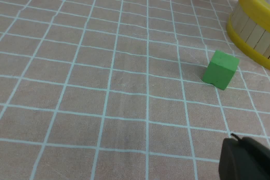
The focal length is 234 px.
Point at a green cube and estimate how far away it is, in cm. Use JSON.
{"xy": [220, 69], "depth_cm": 30.6}
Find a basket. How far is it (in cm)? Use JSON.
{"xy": [269, 43], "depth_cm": 36.5}
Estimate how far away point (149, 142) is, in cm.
24.1
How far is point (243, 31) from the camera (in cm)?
39.7
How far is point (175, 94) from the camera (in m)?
0.298
